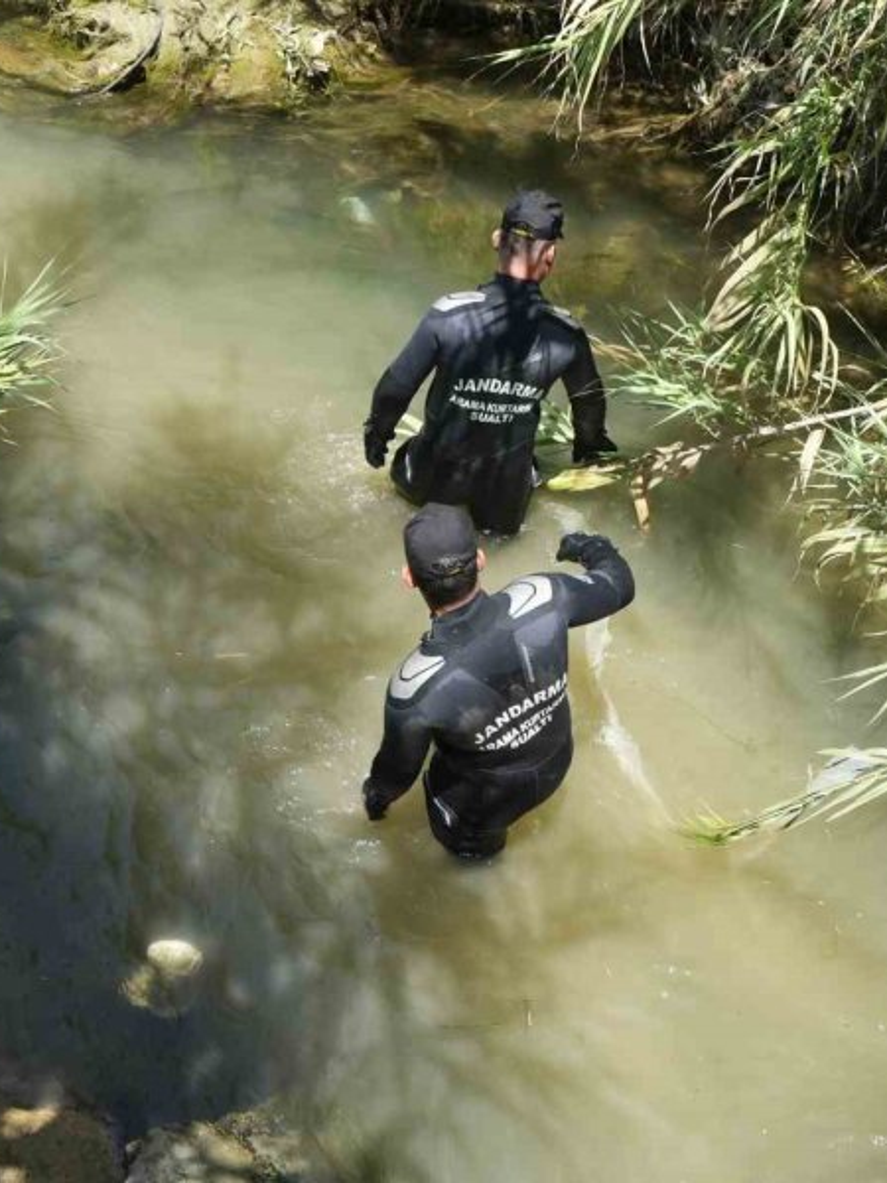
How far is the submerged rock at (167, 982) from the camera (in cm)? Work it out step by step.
Edge pixels: (179, 936), (151, 1012)
Actual span ≈ 21.2 cm
Span in the image = √((179 − 151)² + (1012 − 936)²) = 81 px
Focal length ≈ 1410 px
Distance from the camera = focal length × actual span ÷ span in the image = 1410 × 21.2 ÷ 81 = 369.0 cm
